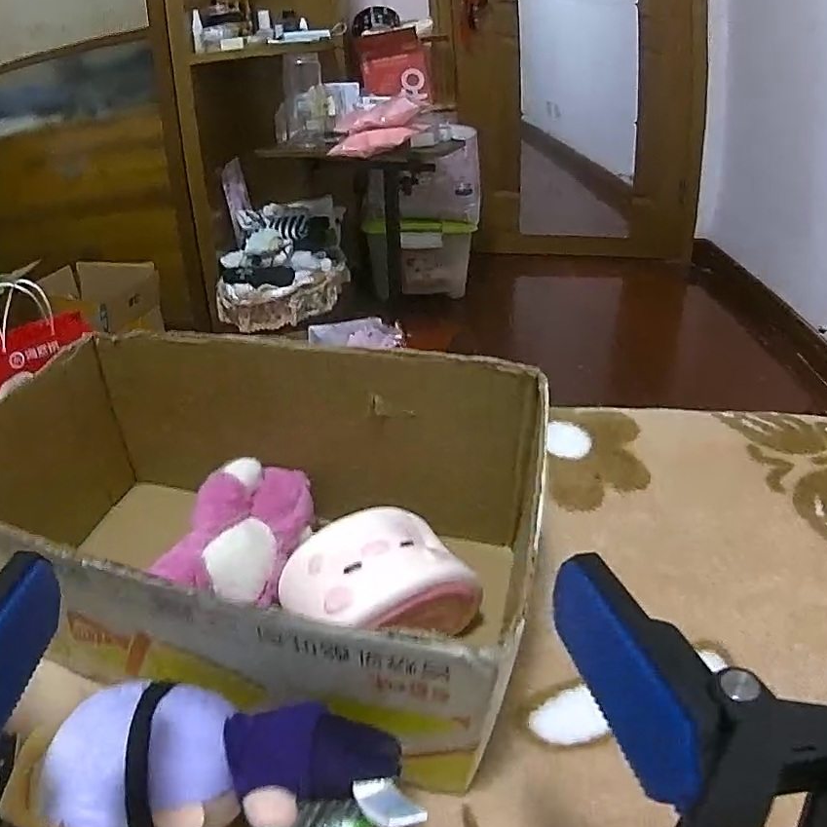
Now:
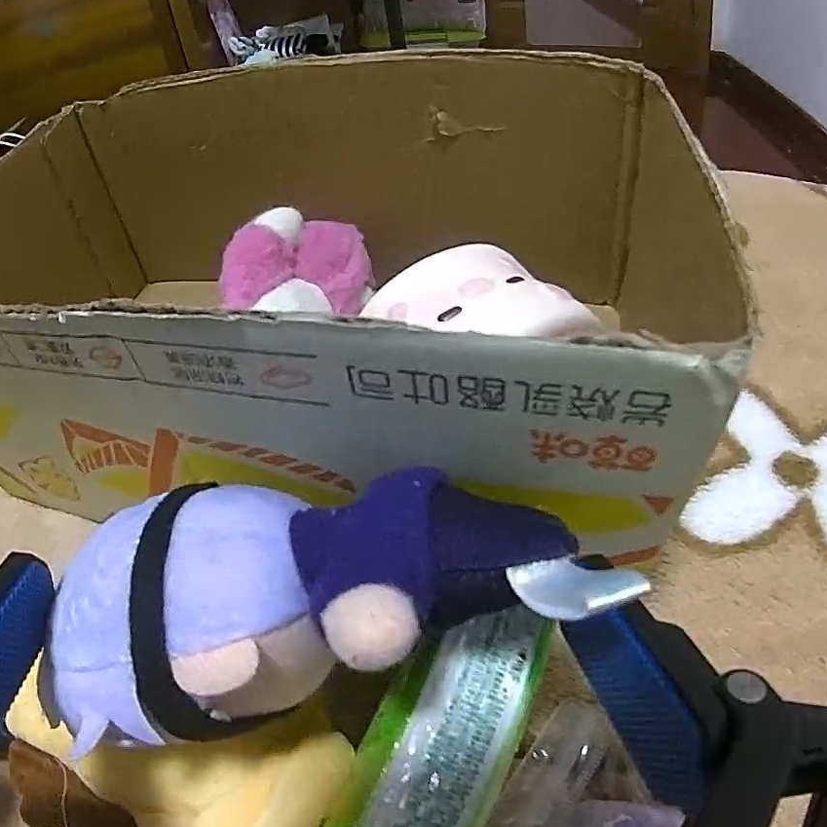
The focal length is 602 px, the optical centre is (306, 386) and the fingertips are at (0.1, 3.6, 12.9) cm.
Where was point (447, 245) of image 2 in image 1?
[366, 505]
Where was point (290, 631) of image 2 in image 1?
[222, 799]
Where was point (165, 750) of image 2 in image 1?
out of view
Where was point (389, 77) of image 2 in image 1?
[339, 366]
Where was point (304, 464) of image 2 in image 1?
[232, 669]
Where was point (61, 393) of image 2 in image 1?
[74, 595]
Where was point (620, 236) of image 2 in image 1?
[516, 500]
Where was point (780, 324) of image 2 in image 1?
[661, 565]
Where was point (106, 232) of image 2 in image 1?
[109, 445]
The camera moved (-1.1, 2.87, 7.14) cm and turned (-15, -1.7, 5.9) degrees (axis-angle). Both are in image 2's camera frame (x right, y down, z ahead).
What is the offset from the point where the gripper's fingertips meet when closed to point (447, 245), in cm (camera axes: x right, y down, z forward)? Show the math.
In image 1: (366, 505)
Lens distortion: too large to triangulate
Estimated depth ≈ 24.1 cm
Right of the camera ≈ 5.9 cm
Down from the camera ≈ -5.9 cm
From the fingertips = (right, down, depth) - fingertips = (5.9, -5.9, 24.1) - (0.1, 3.6, 12.9) = (5.8, -9.5, 11.2) cm
Between the fingers? no
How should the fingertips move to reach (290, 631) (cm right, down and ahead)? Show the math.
In image 1: (222, 799)
Lens distortion: too large to triangulate
Estimated depth ≈ 9.7 cm
Right of the camera ≈ -0.3 cm
Down from the camera ≈ 4.2 cm
From the fingertips = (right, down, depth) - fingertips = (-0.3, 4.2, 9.7) - (0.1, 3.6, 12.9) = (-0.4, 0.6, -3.2) cm
Between the fingers? maybe
